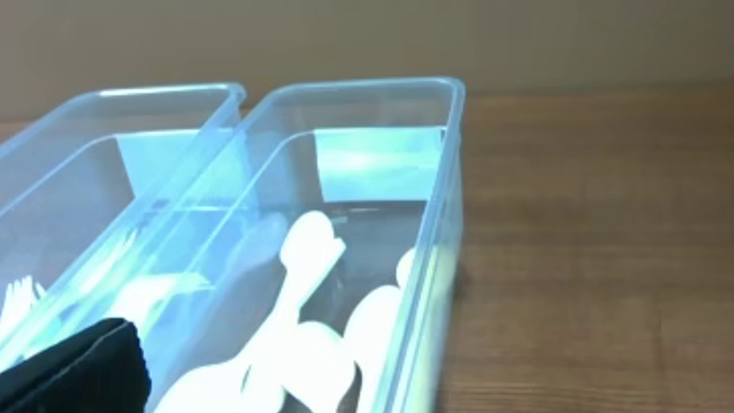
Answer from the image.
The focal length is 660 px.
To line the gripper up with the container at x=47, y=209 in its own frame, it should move 10 inches left and 6 inches down.
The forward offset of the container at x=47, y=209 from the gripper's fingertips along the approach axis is 11 inches.
